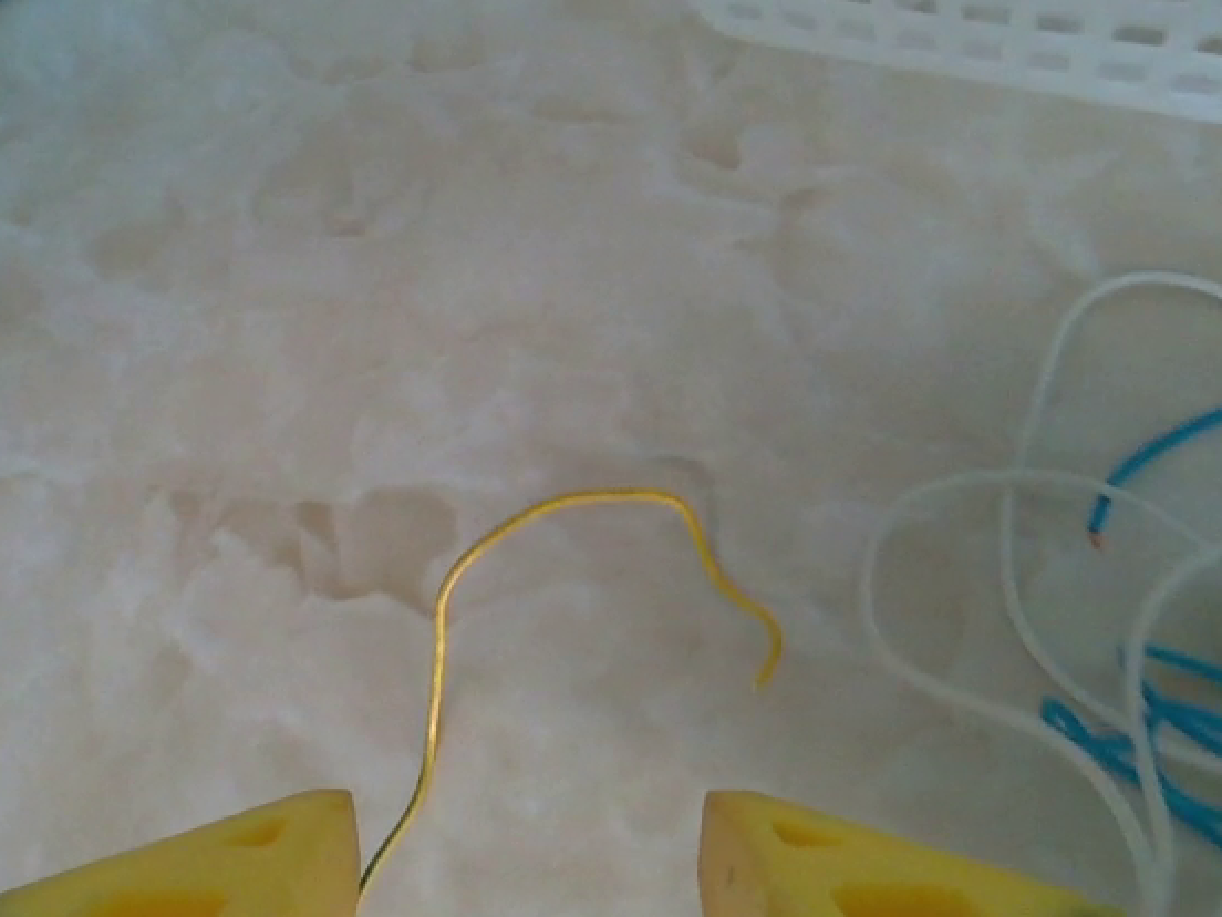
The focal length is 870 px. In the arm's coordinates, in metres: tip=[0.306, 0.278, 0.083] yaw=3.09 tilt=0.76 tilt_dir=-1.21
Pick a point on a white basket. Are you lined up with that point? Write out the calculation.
White basket: at (1127, 36)
Going straight down, the gripper lands at: (666, 783)
Gap right in the picture ≈ 0.079 m
Gap up in the picture ≈ 0.108 m
Picture right, in the arm's axes = (cos(yaw), sin(yaw)) = (cos(3.09), sin(3.09)) = (-0.999, 0.052)
Picture up, in the arm's axes = (-sin(yaw), cos(yaw)) = (-0.052, -0.999)
Move = gap right * picture right + gap up * picture up = 0.079 * (-0.999, 0.052) + 0.108 * (-0.052, -0.999) = (-0.085, -0.104) m
Target = tip + move = (0.306, 0.278) + (-0.085, -0.104) = (0.221, 0.174) m
Distance to move = sqrt((-0.085)^2 + (-0.104)^2) = 0.134 m
Lined up (within 0.02 m)? 0.134 >= 0.02, so no
